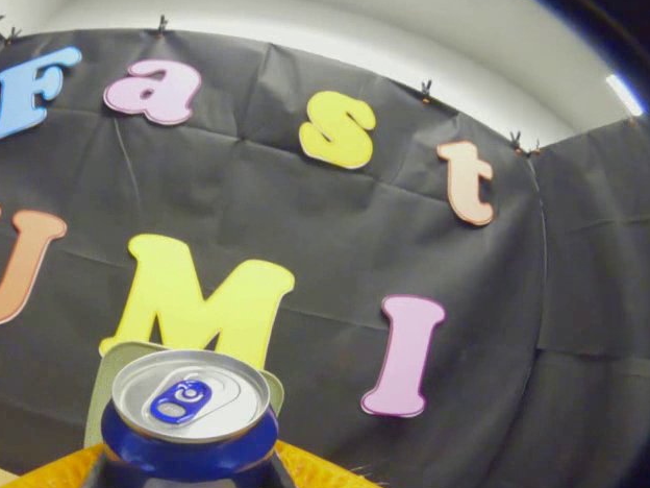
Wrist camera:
(1) The pop can at column 190, row 453 is less than 34mm from camera, true? Yes or no?
Solution: No.
(2) Depth reading at the spot at column 381, row 153? [mm] Digits only.
Solution: 821
(3) How far is the spot at column 353, row 68 from me, looking through this camera? [mm] Digits only.
Solution: 865
(4) Find the distance between the spot at column 5, row 362 and the camera. [mm] Digits only.
Solution: 376
(5) Figure out whether the spot at column 139, row 92 or the spot at column 110, row 255 is nearer the camera.
Solution: spot at column 110, row 255
